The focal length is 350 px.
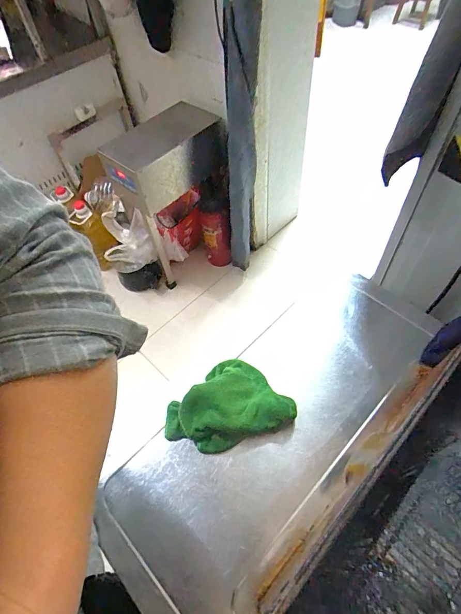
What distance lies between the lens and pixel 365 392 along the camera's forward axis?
51.9cm

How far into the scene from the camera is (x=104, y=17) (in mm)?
1359

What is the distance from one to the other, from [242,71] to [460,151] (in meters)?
0.856

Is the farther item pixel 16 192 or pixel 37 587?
pixel 16 192

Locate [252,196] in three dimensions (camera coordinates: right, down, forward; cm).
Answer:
(9.5, -46.6, 148.5)

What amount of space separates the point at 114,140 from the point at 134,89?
22.6cm

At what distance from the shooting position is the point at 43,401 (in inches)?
7.87

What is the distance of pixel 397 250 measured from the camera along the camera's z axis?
646 mm

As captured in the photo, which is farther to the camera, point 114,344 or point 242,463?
point 242,463

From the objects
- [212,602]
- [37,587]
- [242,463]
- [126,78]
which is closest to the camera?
[37,587]

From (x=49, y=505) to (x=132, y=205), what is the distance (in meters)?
1.344

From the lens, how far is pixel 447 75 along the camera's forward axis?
0.410 m

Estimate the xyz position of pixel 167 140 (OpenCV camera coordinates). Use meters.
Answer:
(-0.269, -0.716, 1.507)

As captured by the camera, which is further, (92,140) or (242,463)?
(92,140)

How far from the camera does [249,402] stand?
0.481 meters

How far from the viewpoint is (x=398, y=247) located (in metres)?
0.642

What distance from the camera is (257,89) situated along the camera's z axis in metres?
1.122

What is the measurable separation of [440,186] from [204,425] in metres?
0.491

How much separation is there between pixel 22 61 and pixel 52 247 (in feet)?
5.678

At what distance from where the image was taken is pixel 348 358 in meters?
0.561

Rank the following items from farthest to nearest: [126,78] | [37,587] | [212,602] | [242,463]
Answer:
[126,78], [242,463], [212,602], [37,587]

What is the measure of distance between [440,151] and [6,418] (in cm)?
57.9

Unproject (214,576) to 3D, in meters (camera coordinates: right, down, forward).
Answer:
(-0.018, 0.310, 0.405)
